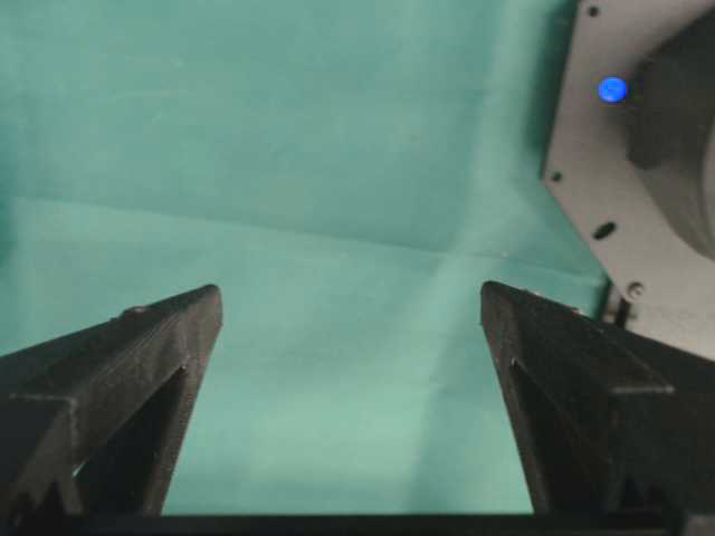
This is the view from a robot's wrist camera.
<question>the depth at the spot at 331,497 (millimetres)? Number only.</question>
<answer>468</answer>
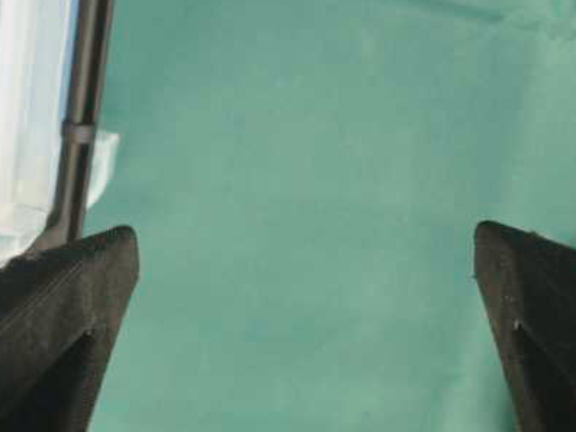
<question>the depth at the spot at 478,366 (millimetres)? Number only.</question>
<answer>399</answer>
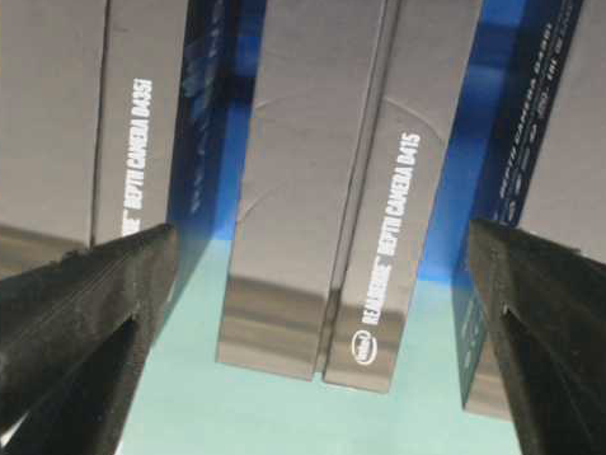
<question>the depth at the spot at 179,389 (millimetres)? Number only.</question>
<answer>357</answer>
